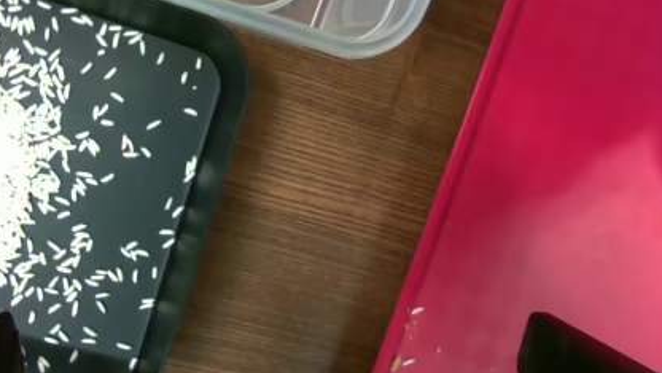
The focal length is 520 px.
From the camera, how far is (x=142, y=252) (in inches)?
8.96

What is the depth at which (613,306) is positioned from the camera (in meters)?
0.29

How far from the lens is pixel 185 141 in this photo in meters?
0.22

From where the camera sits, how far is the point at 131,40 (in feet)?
0.69

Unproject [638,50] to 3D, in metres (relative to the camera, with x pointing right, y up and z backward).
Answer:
(0.151, 0.068, -0.267)

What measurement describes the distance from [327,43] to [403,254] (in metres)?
0.15

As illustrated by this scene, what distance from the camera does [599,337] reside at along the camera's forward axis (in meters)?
0.29

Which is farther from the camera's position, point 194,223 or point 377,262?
point 377,262

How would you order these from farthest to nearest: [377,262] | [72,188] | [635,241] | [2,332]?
[635,241] > [377,262] > [72,188] > [2,332]

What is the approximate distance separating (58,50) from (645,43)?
0.910ft

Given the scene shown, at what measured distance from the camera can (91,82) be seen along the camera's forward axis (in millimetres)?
209

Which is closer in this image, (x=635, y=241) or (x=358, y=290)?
(x=358, y=290)

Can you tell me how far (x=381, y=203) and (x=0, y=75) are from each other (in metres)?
0.18

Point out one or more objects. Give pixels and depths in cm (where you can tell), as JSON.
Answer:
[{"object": "red tray", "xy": [592, 155], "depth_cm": 27.2}, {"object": "clear bin", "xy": [403, 11]}, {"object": "black bin", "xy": [218, 141], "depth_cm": 22.4}]

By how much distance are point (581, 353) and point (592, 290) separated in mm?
226

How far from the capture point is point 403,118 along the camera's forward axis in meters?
0.25

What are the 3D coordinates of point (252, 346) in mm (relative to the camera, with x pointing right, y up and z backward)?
(-38, -77, -250)

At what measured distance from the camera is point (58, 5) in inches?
7.90
